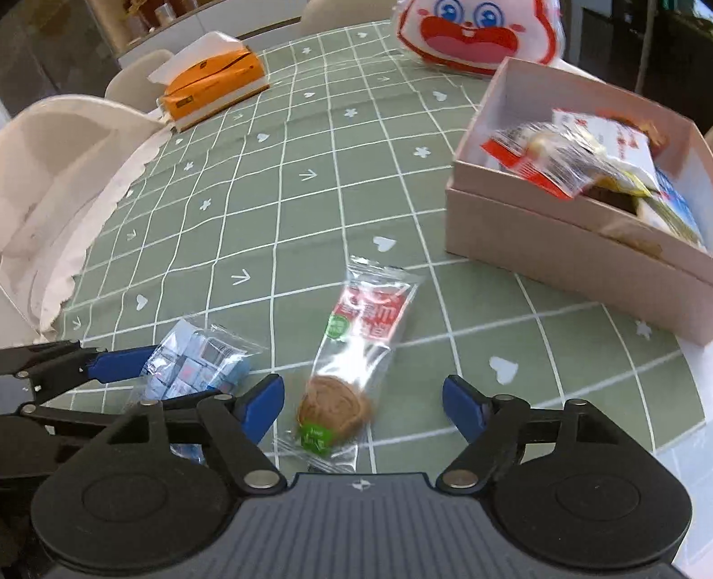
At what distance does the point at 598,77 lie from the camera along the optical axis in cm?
137.9

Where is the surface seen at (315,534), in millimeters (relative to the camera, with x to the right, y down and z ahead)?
(-7, 37, 41)

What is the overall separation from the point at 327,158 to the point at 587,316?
241 millimetres

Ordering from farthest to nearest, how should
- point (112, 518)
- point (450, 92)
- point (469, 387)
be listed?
point (450, 92) > point (469, 387) > point (112, 518)

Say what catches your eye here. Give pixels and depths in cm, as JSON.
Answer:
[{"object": "lollipop packet", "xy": [352, 357], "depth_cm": 16.6}]

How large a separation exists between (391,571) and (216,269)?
0.237m

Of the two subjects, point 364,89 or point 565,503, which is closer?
point 565,503

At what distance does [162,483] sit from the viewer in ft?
0.151

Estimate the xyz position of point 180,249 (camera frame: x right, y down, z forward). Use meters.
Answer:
(-0.152, -0.035, 0.262)

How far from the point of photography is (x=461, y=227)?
181 mm

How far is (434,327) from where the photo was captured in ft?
0.582

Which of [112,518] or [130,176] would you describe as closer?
[112,518]

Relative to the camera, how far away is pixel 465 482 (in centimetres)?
5.4

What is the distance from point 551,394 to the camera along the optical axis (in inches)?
5.63

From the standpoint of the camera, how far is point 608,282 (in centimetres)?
14.8

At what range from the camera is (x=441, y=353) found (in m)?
0.169

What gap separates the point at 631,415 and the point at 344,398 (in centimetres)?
15.4

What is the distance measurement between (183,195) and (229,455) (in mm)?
322
